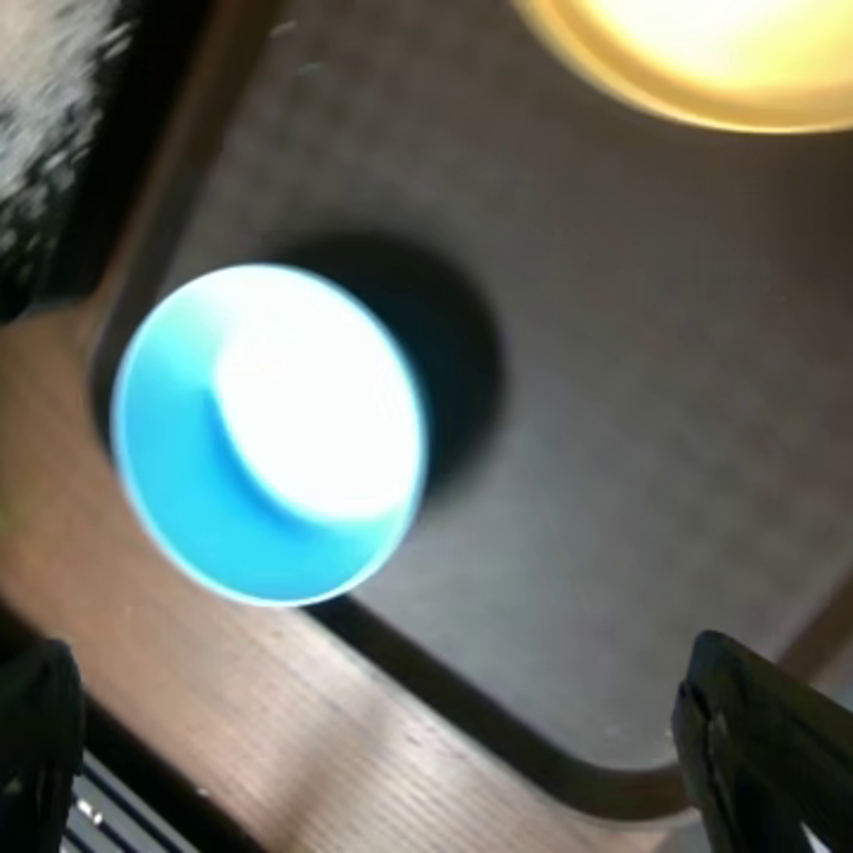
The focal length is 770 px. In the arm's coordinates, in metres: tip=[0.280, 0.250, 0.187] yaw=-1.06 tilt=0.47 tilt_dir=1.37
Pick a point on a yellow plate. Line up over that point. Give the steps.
Yellow plate: at (766, 67)
Spot straight below the gripper: (566, 456)
Error right in the image ≈ 0.057 m
Error up in the image ≈ 0.125 m
Image right, in the arm's axes = (cos(yaw), sin(yaw)) = (cos(-1.06), sin(-1.06)) = (0.489, -0.872)
Image up, in the arm's axes = (-sin(yaw), cos(yaw)) = (0.872, 0.489)
Move = error right × image right + error up × image up = 0.057 × (0.489, -0.872) + 0.125 × (0.872, 0.489) = (0.137, 0.011) m
Goal = tip + move = (0.280, 0.250) + (0.137, 0.011) = (0.417, 0.261) m
Distance to move = √(0.137² + 0.011²) = 0.137 m
Lined up already (within 0.02 m)? 0.137 ≥ 0.02, so no
